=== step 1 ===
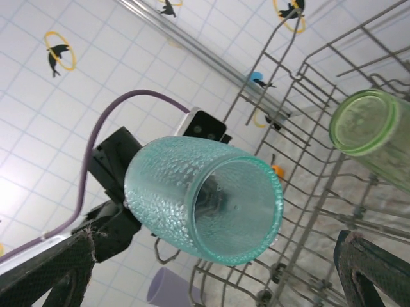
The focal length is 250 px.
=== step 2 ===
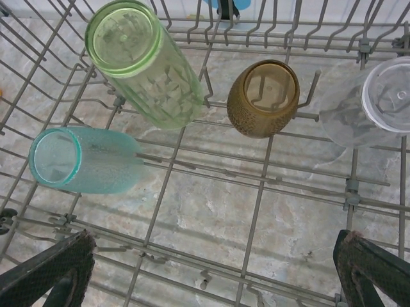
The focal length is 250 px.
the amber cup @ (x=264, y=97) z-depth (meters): 0.213
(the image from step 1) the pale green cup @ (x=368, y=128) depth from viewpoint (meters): 0.215
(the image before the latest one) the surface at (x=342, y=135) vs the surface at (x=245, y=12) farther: surface at (x=245, y=12)
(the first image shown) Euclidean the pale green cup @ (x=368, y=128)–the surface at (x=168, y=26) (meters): 0.675
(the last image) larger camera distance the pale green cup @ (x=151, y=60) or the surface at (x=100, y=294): surface at (x=100, y=294)
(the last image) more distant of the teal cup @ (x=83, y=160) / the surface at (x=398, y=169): surface at (x=398, y=169)
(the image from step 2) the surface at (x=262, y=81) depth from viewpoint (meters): 0.214
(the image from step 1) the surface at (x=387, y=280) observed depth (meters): 0.066
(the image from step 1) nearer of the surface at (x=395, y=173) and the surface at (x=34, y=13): surface at (x=395, y=173)
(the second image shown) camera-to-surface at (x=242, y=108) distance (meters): 0.222
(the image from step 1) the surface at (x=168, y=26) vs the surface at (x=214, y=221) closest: surface at (x=214, y=221)
